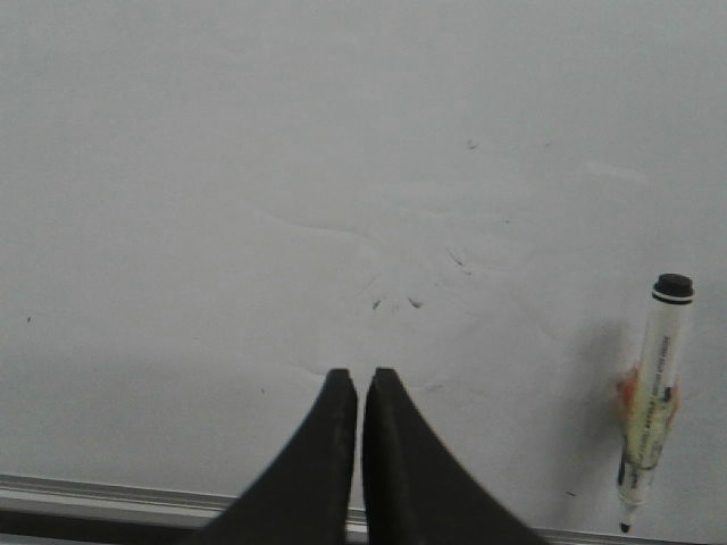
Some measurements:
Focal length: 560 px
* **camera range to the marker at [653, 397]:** 25.3 centimeters
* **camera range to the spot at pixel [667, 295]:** 23.9 centimeters
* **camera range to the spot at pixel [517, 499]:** 29.1 centimeters
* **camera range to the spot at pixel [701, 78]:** 22.6 centimeters
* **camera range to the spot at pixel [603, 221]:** 24.5 centimeters
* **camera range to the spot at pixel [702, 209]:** 24.4 centimeters
